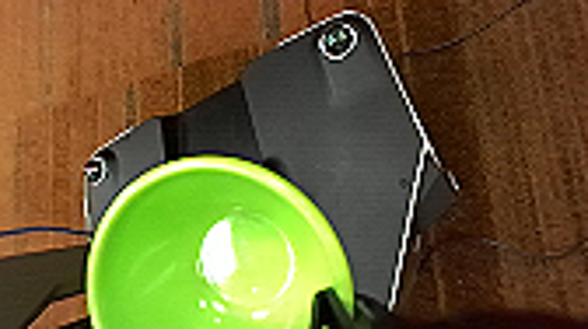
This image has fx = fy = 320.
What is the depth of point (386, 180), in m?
0.411
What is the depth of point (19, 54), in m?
1.201
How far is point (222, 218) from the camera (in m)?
0.178
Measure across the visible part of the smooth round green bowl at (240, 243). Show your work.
True span: about 11.1 cm
Edge pixels: (92, 243), (337, 243)
Span in pixels = 337 - 92 = 245 px
